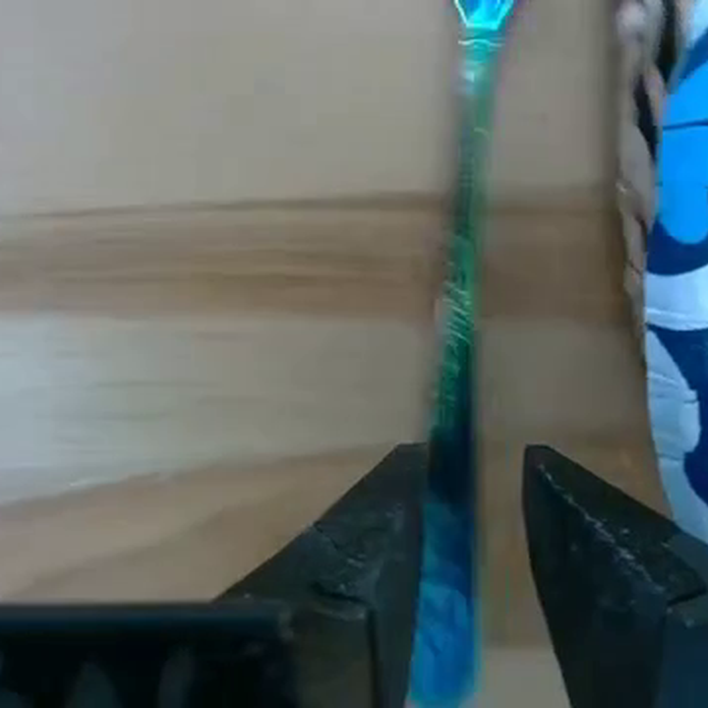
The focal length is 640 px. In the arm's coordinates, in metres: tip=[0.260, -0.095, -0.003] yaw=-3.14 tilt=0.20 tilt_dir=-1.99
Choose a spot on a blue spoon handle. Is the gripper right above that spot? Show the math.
Blue spoon handle: at (453, 374)
Where the gripper would land: (468, 457)
Gap right in the image ≈ -0.003 m
Gap up in the image ≈ 0.016 m
Image right, in the arm's axes = (cos(yaw), sin(yaw)) = (cos(-3.14), sin(-3.14)) = (-1.000, -0.002)
Image up, in the arm's axes = (-sin(yaw), cos(yaw)) = (0.002, -1.000)
Move = gap right · image right + gap up · image up = -0.003 · (-1.000, -0.002) + 0.016 · (0.002, -1.000) = (0.003, -0.016) m
Goal = tip + move = (0.260, -0.095) + (0.003, -0.016) = (0.263, -0.111) m
Distance to move = √(0.003² + (-0.016)²) = 0.016 m
Lined up (within 0.02 m)? 0.016 < 0.02, so yes
